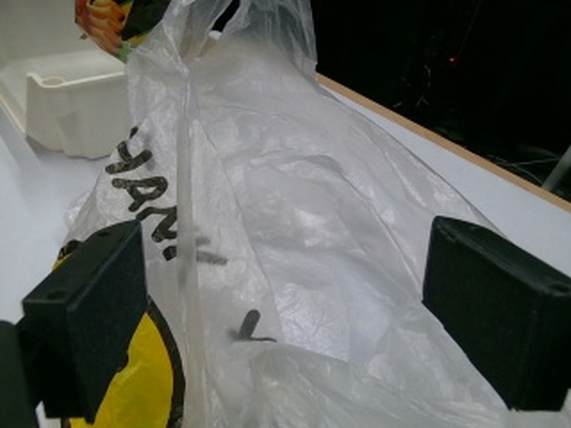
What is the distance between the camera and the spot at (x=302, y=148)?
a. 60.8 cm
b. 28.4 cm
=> b.
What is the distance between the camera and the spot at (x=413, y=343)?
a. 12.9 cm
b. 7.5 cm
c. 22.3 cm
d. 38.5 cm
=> c.
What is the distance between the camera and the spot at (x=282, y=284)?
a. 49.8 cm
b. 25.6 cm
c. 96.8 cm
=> b.
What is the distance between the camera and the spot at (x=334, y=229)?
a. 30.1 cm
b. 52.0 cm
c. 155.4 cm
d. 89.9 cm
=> a.
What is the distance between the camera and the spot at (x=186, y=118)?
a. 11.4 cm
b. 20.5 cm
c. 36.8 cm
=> b.
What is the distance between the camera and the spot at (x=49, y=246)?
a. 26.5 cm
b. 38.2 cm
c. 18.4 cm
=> a.
